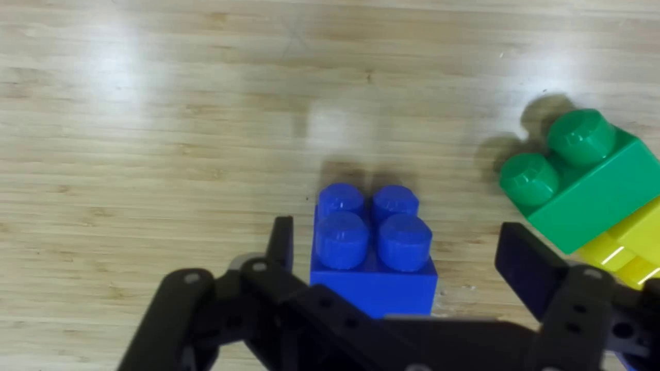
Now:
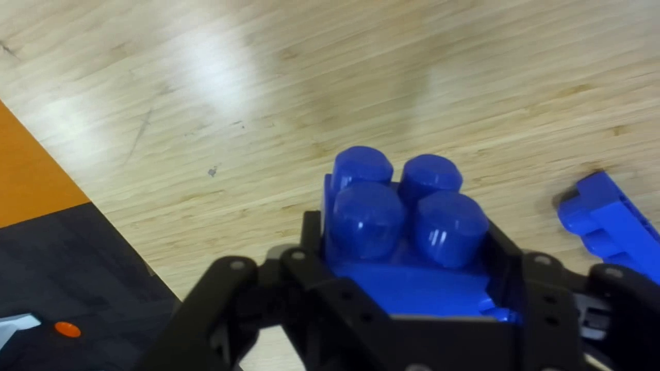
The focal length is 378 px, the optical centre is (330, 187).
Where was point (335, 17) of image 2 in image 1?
[151, 200]
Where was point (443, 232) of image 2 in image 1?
moved
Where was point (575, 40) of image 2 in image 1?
hidden
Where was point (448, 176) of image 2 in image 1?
moved
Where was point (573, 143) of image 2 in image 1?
hidden
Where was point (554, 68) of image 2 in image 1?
hidden
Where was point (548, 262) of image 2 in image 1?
on the gripper
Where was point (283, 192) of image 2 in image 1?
[65, 317]
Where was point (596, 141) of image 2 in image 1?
hidden
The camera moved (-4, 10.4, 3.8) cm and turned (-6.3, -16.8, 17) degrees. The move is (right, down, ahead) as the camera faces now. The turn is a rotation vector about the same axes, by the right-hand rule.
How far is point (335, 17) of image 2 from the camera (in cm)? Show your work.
Match in image 1: (151, 200)
Lens distortion: small
Without the rotation = (151, 200) rotated by (6.3, 16.8, -17) degrees = (277, 191)
Disparity in y = 191 - 17 = 174 px
Pixels from centre = 191 - 187 = 4 px
Depth = (focal length * move down - pixels from centre * move ahead) / disparity = (378 * 10.4 - 4 * 3.8) / 174 = (3931.2 - 15.2) / 174 = 3916 / 174 = 22.5 cm
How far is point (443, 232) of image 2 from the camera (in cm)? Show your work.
Match in image 1: it moved, so can't triangulate
Estimated depth ≈ 13.2 cm
